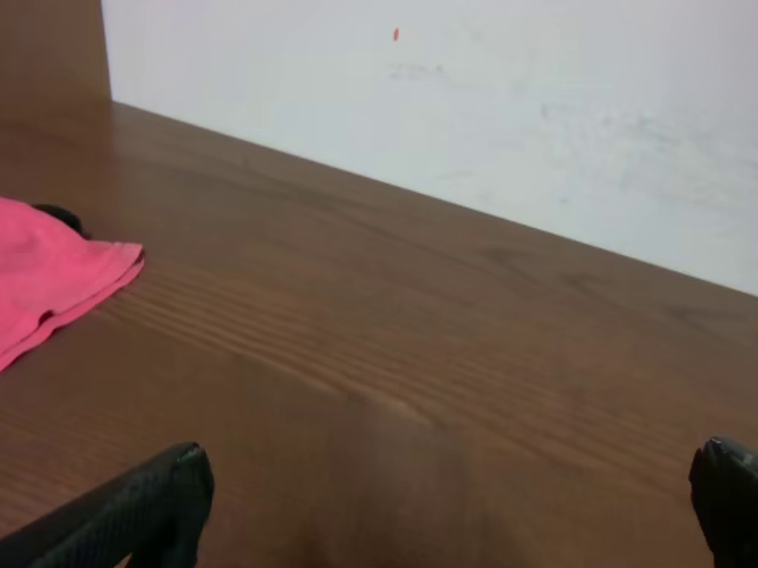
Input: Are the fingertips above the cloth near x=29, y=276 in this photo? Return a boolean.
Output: false
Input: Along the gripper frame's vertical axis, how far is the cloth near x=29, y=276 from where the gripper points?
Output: down 73 mm
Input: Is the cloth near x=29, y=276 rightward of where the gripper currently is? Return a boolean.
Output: false
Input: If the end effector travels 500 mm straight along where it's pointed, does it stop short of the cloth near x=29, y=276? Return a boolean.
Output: false
